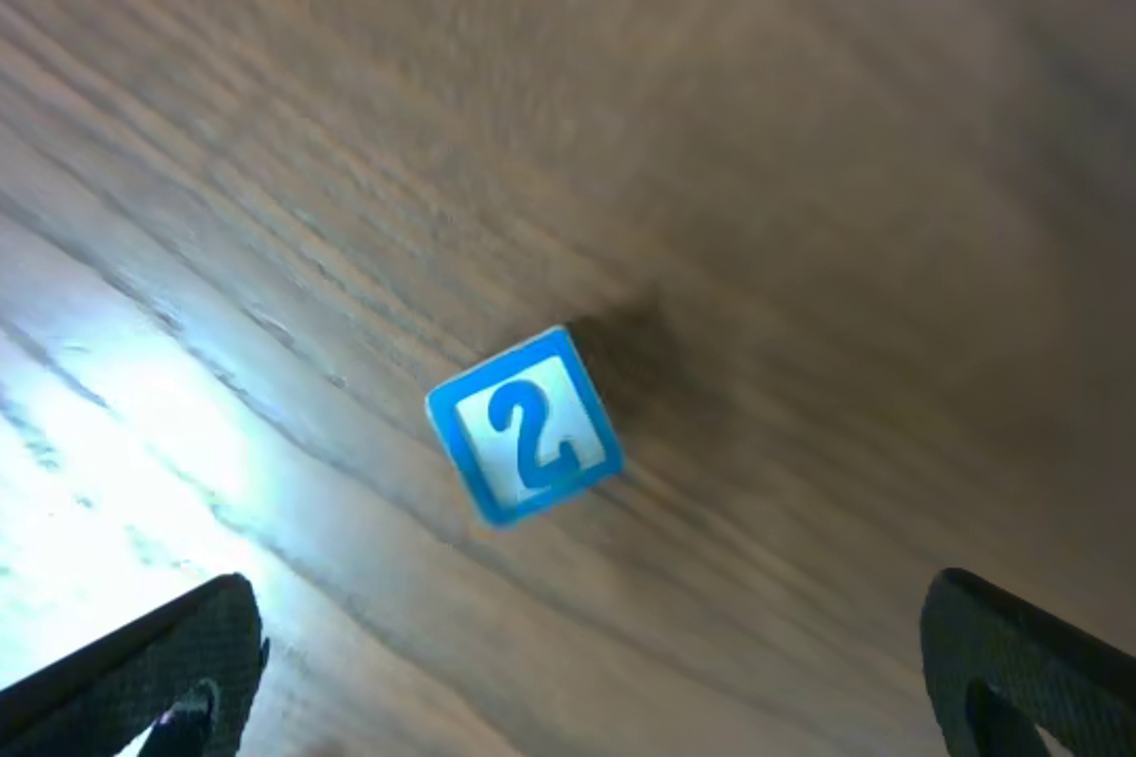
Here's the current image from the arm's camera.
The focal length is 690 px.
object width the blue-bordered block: 1.2 inches
